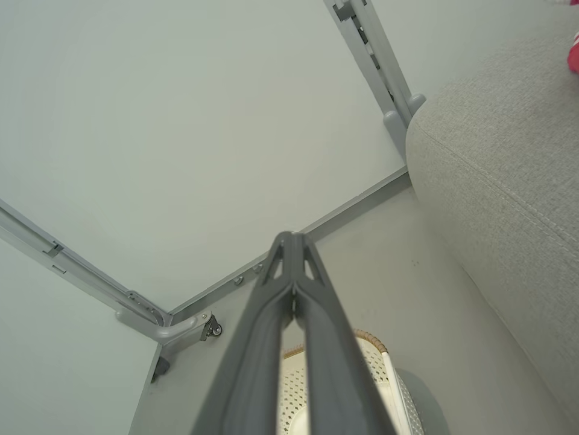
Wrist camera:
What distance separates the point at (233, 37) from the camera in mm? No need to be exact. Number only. 606
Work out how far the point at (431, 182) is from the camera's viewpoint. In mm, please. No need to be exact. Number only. 386
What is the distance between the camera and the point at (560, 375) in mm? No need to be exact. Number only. 237
